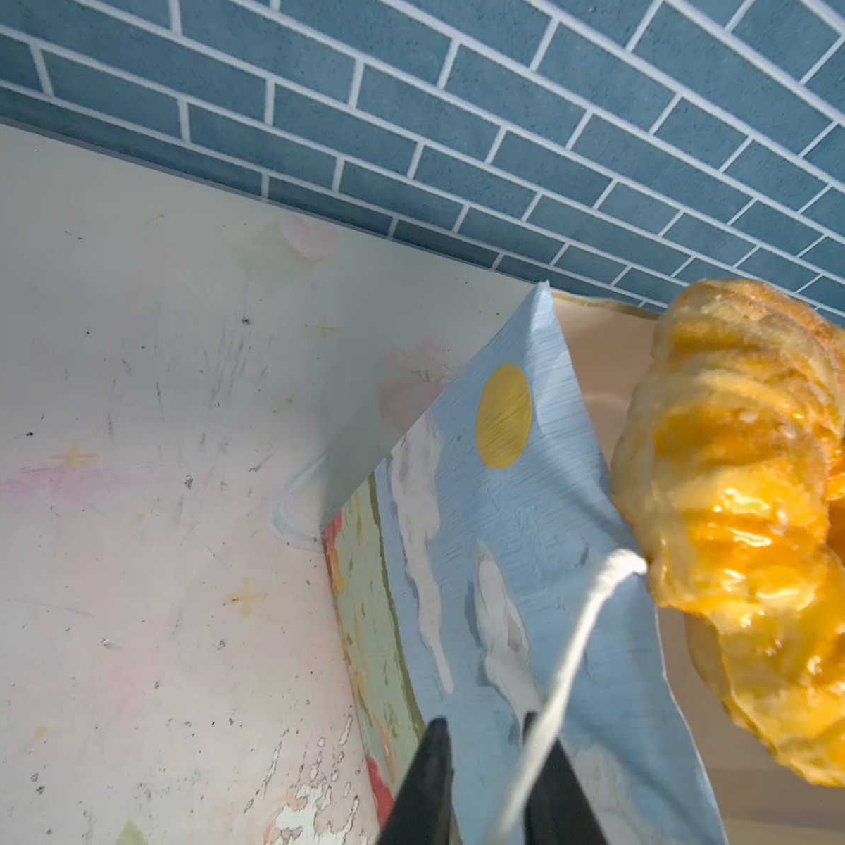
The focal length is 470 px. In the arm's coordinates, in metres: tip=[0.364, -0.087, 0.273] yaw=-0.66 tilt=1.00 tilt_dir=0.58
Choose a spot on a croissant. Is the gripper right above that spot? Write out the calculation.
Croissant: at (800, 565)
Going straight down, the gripper lands at: (298, 719)
Error right in the image ≈ 0.060 m
Error up in the image ≈ 0.030 m
Image right, in the arm's axes = (cos(yaw), sin(yaw)) = (cos(-0.66), sin(-0.66)) = (0.790, -0.613)
Image up, in the arm's axes = (-sin(yaw), cos(yaw)) = (0.613, 0.790)
Move = error right × image right + error up × image up = 0.060 × (0.790, -0.613) + 0.030 × (0.613, 0.790) = (0.066, -0.013) m
Goal = tip + move = (0.364, -0.087) + (0.066, -0.013) = (0.430, -0.100) m
Length of the move = √(0.066² + (-0.013)²) = 0.067 m
Lined up (within 0.02 m)? 0.067 ≥ 0.02, so no
